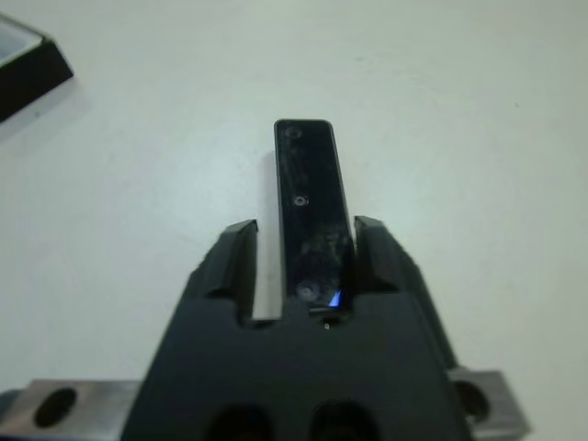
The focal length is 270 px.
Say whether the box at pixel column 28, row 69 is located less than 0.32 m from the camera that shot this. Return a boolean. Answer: true
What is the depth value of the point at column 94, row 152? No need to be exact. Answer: 0.13 m
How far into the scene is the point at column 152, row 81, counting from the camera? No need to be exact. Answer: 0.15 m
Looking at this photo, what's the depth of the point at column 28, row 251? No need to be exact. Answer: 0.10 m
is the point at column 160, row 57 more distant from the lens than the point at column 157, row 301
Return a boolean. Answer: true
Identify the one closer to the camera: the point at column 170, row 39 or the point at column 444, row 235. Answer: the point at column 444, row 235
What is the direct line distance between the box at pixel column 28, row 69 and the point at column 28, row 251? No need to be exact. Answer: 0.10 m
